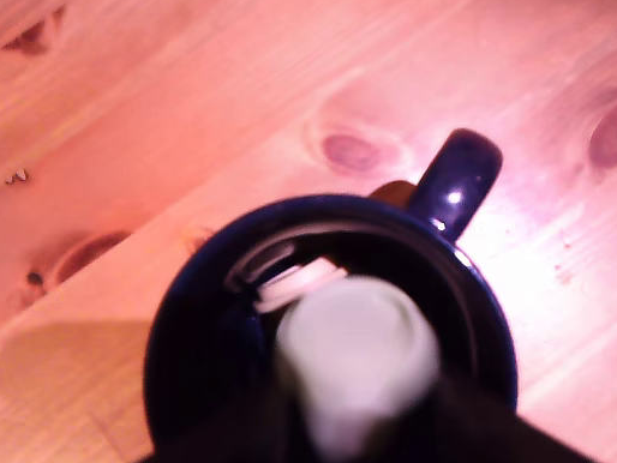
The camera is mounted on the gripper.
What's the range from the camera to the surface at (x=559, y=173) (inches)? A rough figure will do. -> roughly 8 inches
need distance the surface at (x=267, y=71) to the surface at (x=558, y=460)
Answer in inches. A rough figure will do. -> roughly 7 inches
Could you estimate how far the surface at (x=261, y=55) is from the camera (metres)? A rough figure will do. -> roughly 0.22 metres
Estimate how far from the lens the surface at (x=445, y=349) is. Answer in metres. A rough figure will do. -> roughly 0.14 metres
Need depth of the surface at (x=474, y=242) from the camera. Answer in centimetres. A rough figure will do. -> roughly 21 centimetres
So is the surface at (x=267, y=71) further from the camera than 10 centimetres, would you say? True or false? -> true
